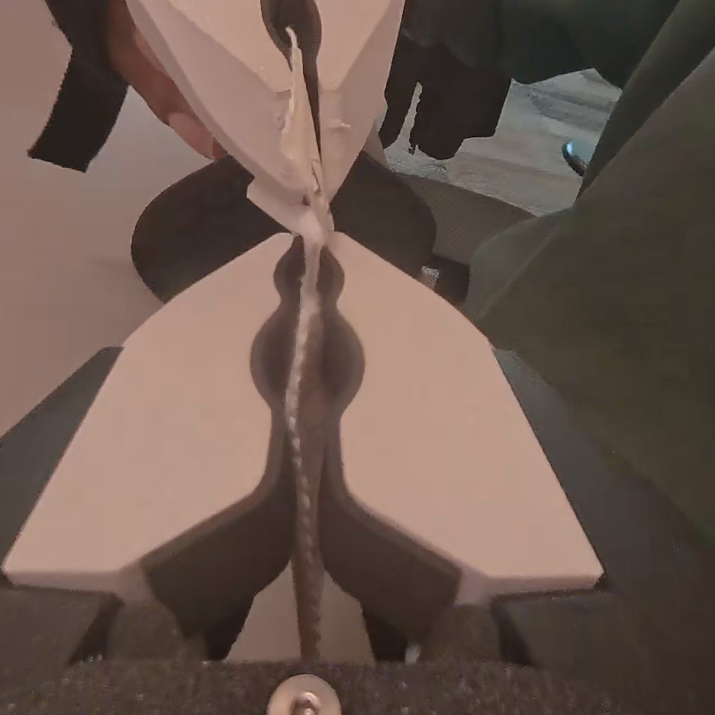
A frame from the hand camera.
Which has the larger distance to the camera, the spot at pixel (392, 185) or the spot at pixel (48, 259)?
spot at pixel (392, 185)

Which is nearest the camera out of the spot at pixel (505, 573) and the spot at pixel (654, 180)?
spot at pixel (505, 573)

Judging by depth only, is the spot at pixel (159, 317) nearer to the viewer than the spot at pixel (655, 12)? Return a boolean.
true

